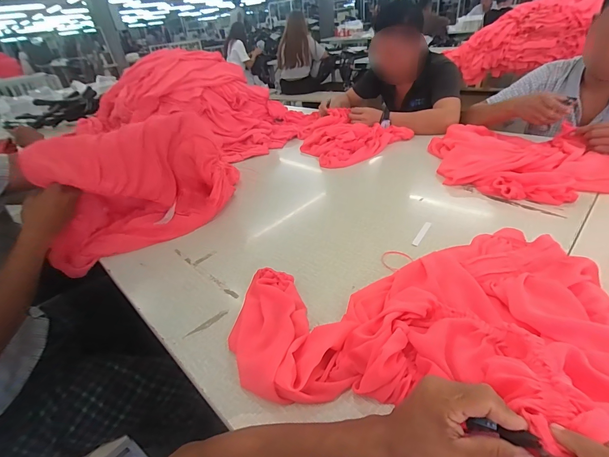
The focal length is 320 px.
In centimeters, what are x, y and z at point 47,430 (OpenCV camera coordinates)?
(-49.1, 38.6, 61.0)

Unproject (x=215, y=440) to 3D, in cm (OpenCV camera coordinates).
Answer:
(-9.3, 22.2, 33.5)

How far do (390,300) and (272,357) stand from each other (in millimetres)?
202

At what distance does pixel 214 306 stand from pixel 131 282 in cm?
19.6

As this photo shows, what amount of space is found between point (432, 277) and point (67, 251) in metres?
0.737

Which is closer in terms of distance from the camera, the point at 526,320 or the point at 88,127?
the point at 526,320

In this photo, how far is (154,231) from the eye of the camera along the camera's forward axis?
74.6 centimetres

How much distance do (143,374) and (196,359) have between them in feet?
1.114

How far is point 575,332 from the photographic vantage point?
41.8 centimetres

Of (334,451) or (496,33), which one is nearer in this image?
(334,451)

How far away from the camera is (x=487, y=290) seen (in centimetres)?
51.0

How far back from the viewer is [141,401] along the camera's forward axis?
0.690 meters

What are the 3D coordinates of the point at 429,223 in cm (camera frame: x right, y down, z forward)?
(27.5, -1.0, 70.4)

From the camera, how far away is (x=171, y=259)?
0.678 m

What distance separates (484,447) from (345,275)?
360 mm

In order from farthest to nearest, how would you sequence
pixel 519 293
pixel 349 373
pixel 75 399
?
pixel 75 399
pixel 519 293
pixel 349 373

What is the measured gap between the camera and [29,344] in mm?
592

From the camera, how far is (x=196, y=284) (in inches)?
24.23

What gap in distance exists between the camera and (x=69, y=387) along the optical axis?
2.120 feet

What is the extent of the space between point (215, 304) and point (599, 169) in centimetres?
89.6

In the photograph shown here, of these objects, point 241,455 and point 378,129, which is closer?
point 241,455

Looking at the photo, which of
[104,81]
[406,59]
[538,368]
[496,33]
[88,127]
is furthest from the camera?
[104,81]

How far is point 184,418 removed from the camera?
78.4 centimetres
